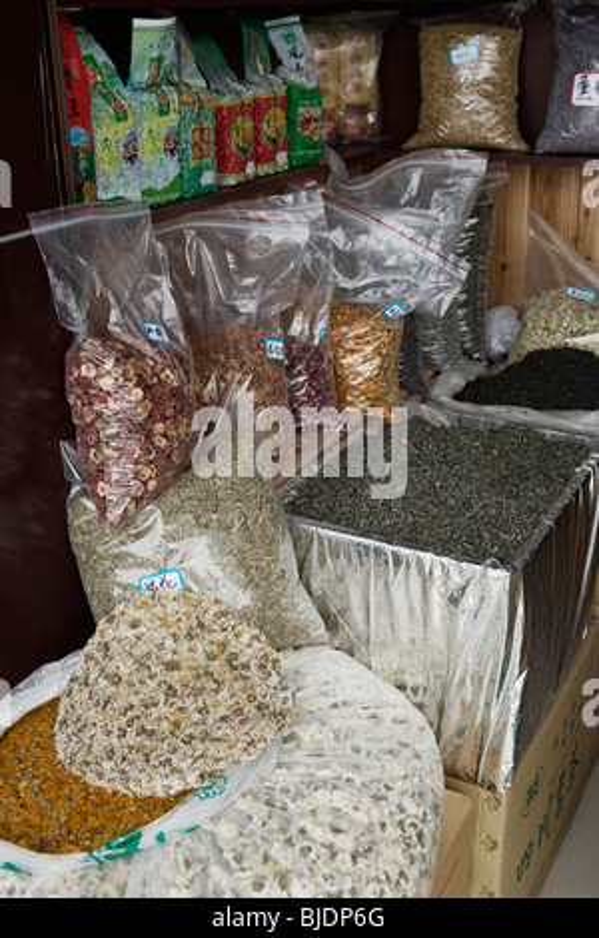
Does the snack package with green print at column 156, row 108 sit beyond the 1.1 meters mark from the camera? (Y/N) Y
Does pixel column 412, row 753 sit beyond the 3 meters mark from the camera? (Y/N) N
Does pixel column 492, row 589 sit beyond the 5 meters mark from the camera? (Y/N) N
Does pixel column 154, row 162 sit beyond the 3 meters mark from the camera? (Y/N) N
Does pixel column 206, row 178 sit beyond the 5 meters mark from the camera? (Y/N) N
